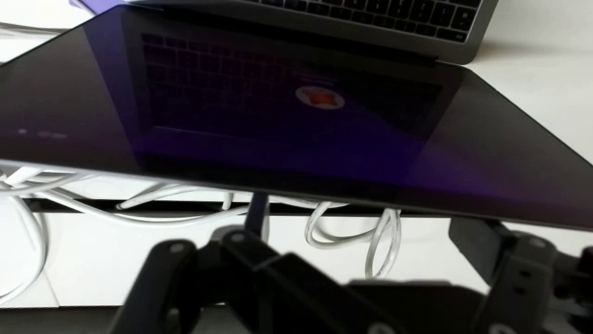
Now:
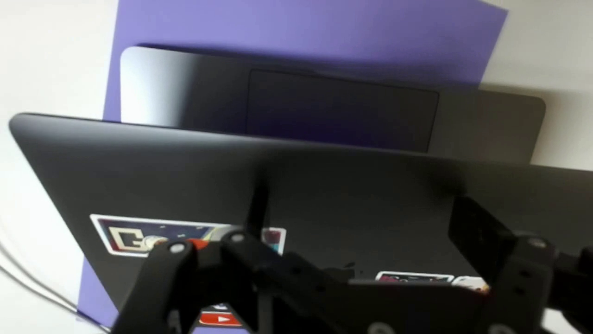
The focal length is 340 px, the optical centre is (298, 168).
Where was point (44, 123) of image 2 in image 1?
out of view
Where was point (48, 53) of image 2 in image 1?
out of view
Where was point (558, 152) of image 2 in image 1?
out of view
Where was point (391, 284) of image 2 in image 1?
on the gripper
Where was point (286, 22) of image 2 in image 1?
out of view
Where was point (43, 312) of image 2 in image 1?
out of view
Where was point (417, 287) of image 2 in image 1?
on the gripper
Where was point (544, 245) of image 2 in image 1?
on the gripper
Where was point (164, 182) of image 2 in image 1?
out of view
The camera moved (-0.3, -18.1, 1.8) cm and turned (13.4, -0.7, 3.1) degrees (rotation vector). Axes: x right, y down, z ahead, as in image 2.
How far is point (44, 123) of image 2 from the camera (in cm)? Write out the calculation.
In image 1: out of view, so can't triangulate
Depth ≈ 12.8 cm
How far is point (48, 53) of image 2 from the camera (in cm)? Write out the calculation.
In image 1: out of view, so can't triangulate
Depth ≈ 22.5 cm
